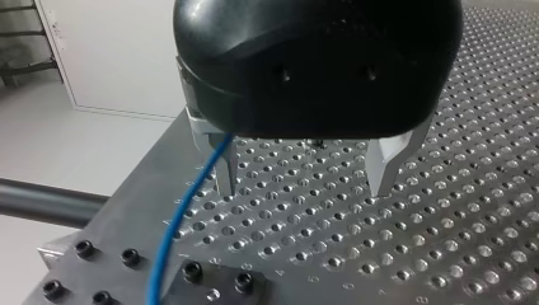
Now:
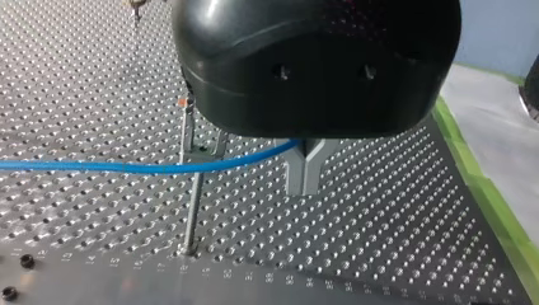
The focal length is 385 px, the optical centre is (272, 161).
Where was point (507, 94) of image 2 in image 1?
out of view
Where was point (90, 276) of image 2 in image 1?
out of view
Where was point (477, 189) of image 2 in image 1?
out of view
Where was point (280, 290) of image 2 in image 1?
out of view
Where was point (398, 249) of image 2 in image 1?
out of view
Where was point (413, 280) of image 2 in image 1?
out of view
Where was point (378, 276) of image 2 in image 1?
out of view
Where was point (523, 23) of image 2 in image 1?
out of view
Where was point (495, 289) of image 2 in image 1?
out of view
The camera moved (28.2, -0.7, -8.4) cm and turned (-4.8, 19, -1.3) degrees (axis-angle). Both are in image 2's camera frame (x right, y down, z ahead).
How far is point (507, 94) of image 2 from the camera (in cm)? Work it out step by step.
Match in image 1: out of view, so can't triangulate
Depth ~ 86.7 cm
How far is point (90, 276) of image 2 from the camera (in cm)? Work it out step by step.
Match in image 1: out of view, so can't triangulate
Depth ~ 32.8 cm
